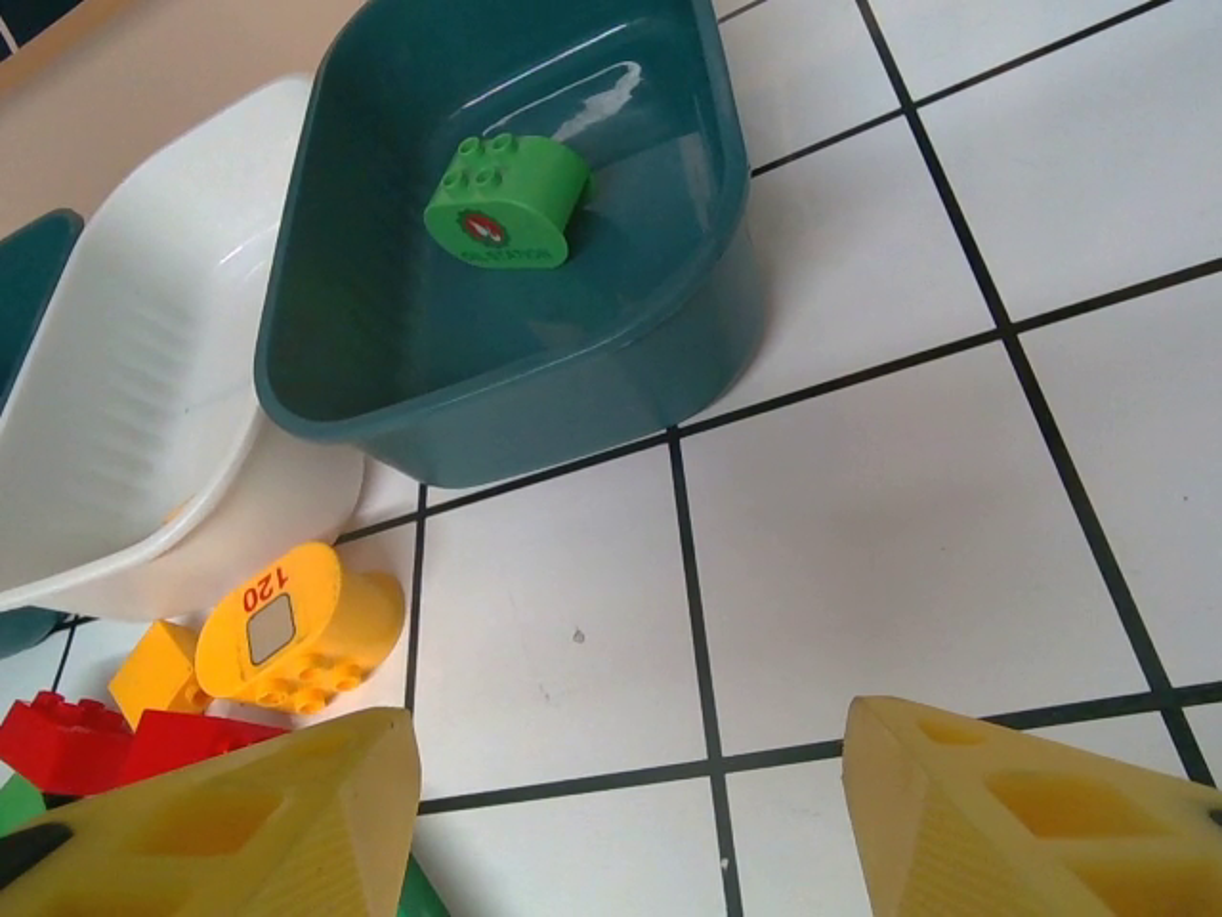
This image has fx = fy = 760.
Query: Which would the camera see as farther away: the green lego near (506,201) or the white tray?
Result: white tray
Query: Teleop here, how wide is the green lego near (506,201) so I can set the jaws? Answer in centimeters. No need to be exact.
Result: 5
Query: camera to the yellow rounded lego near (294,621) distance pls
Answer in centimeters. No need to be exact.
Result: 24
